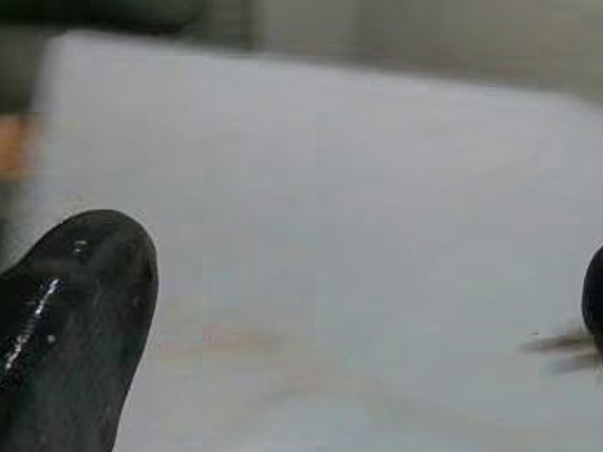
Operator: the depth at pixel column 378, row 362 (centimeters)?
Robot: 32.9 centimeters
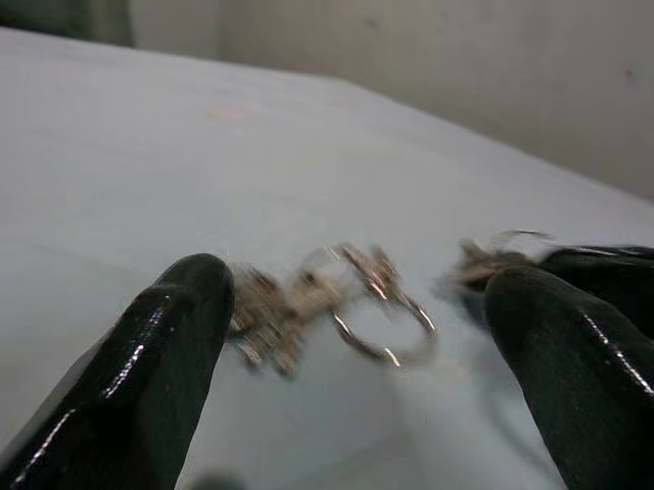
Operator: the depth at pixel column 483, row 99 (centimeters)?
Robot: 83.2 centimeters
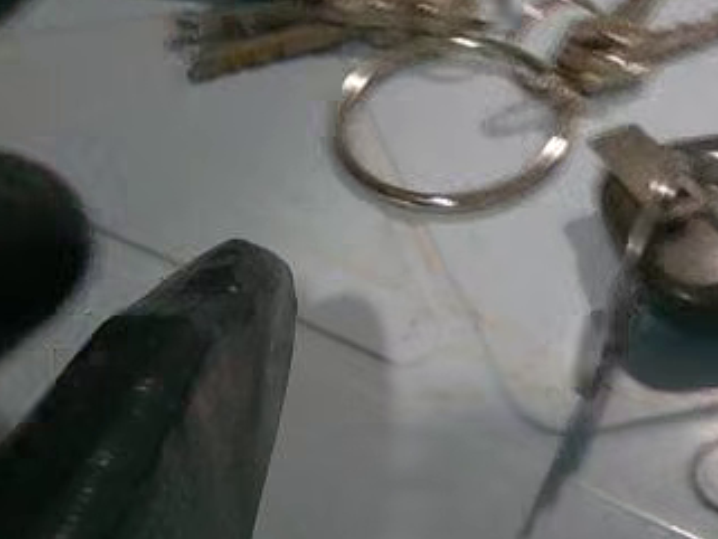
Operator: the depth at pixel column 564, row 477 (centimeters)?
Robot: 10.6 centimeters
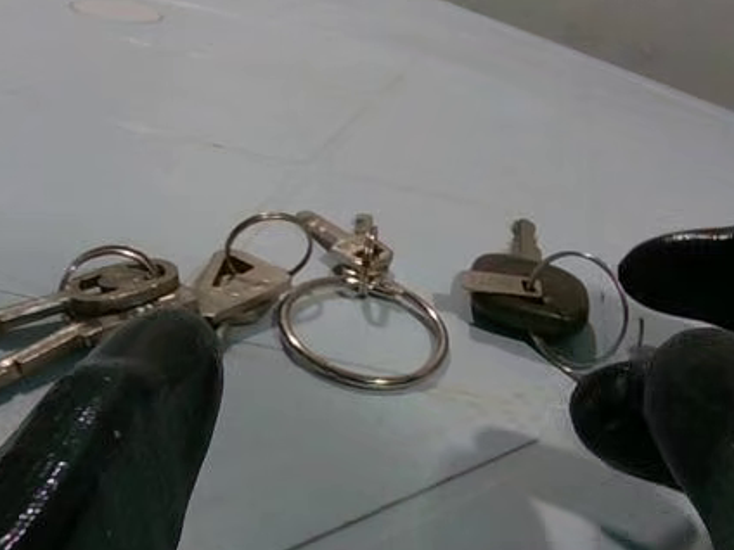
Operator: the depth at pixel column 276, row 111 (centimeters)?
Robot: 30.1 centimeters
